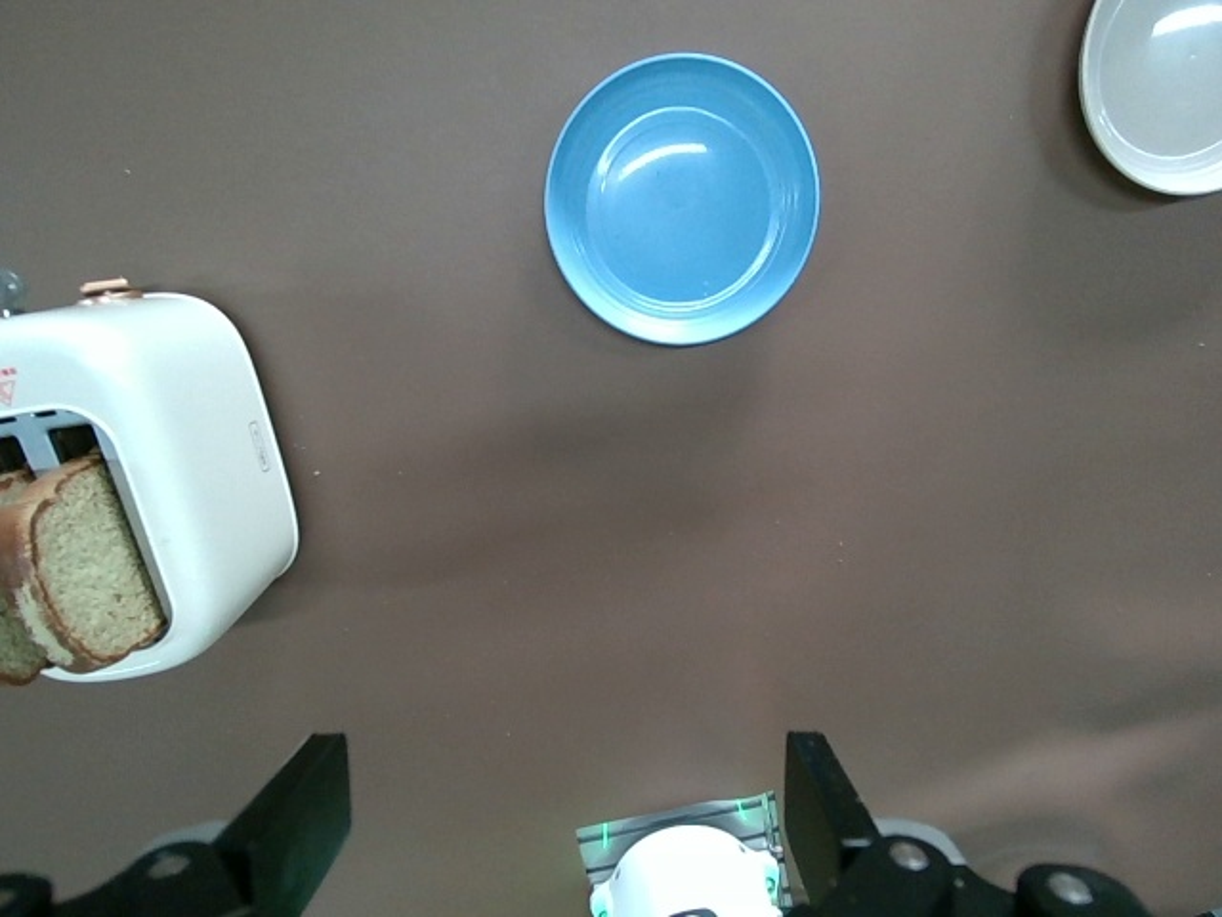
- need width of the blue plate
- approximately 19.6 cm
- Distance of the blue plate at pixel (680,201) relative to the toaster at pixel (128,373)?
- approximately 37.7 cm
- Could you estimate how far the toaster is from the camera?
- approximately 41.1 cm
